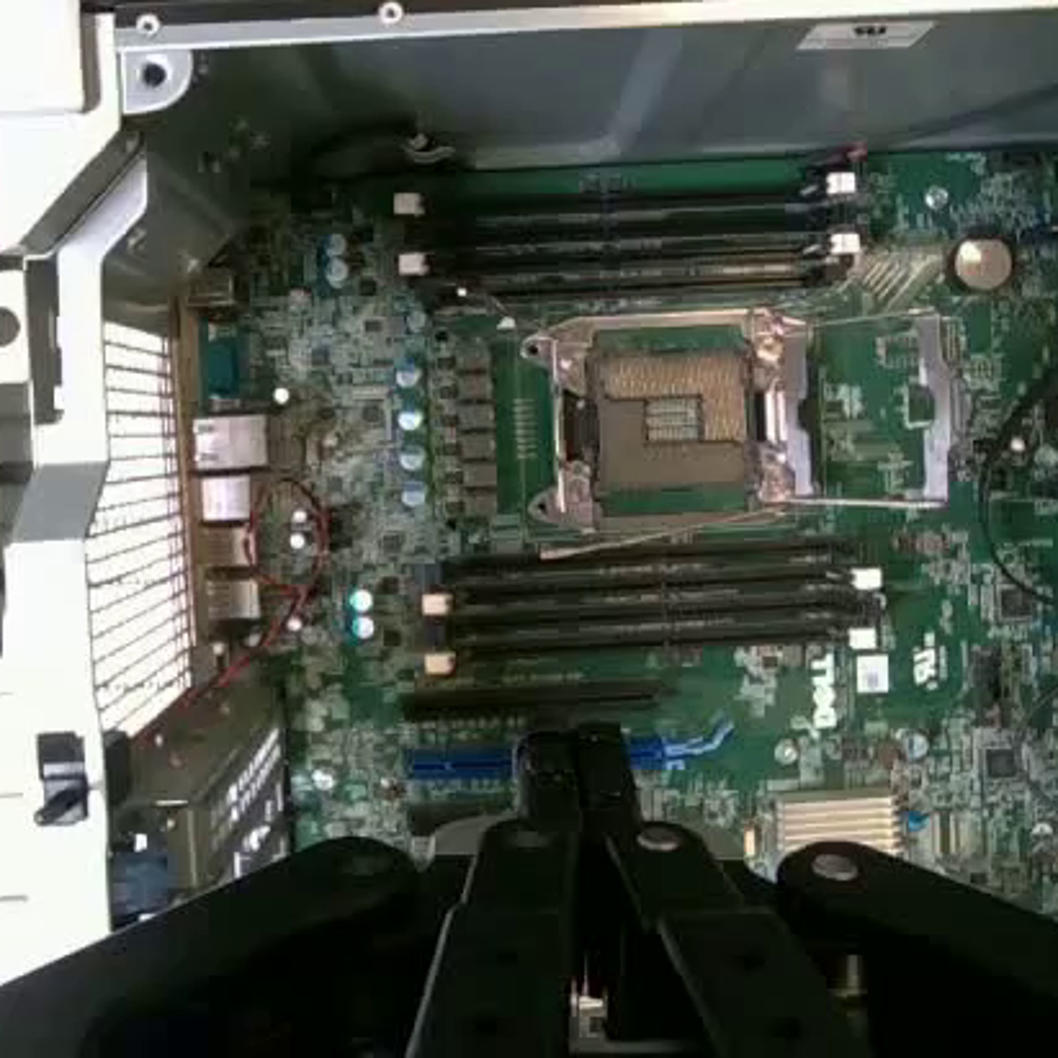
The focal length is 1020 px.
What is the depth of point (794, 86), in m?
0.284
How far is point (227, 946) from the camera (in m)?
0.086
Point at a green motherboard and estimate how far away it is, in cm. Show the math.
Location: (631, 433)
Edge pixels: (263, 569), (983, 535)
Apparent size = sqrt((983 - 263)^2 + (569 - 535)^2) = 721 px
Real size ≈ 25.5 cm
Distance from the camera = focal length * real size / apparent size = 1020 * 25.5 / 721 = 36.1 cm
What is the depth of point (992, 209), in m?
0.355
